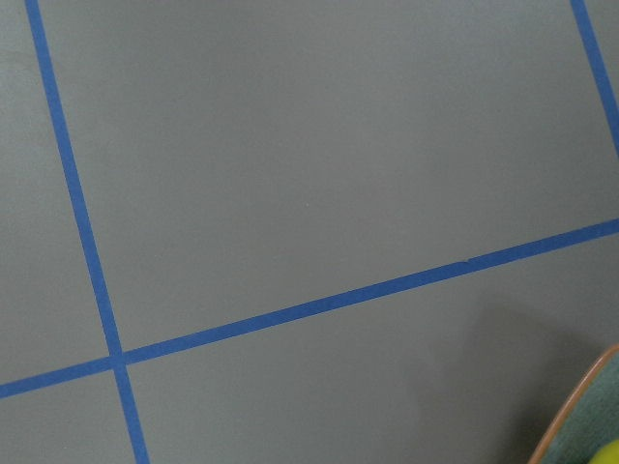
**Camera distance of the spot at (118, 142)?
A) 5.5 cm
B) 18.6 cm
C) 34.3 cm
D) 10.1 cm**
C

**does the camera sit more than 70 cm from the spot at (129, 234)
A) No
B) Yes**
A

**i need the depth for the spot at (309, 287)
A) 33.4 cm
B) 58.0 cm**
A

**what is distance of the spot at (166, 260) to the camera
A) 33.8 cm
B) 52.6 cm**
A

